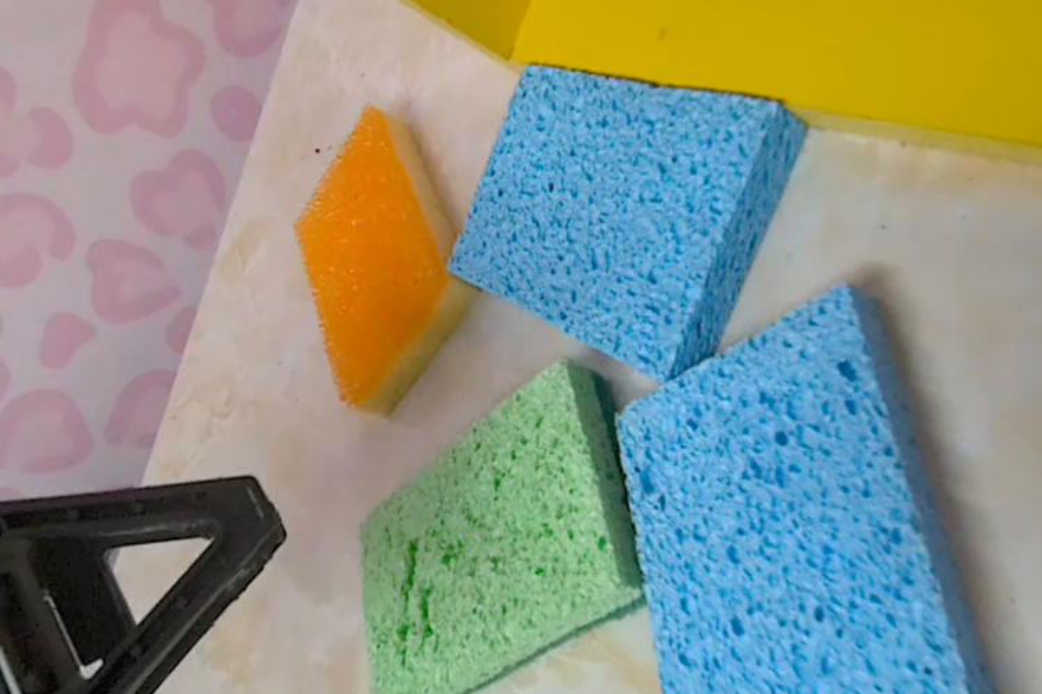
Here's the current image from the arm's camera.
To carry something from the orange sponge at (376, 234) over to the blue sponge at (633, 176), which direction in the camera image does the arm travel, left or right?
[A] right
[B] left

[A]

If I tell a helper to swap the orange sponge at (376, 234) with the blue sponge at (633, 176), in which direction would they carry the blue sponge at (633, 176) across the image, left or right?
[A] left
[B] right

[A]

